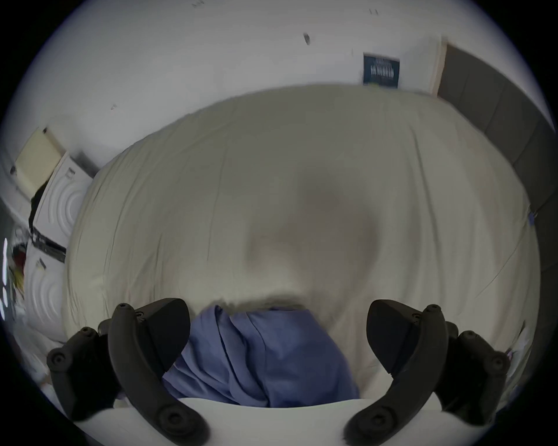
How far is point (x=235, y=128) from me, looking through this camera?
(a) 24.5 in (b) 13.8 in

b

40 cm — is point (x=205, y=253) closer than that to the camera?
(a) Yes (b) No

a

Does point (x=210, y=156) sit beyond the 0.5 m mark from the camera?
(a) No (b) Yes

a

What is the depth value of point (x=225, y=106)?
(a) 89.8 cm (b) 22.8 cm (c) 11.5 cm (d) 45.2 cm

d

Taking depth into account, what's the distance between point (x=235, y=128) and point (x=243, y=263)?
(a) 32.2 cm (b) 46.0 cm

a

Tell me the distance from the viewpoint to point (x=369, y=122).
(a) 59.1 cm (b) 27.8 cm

b

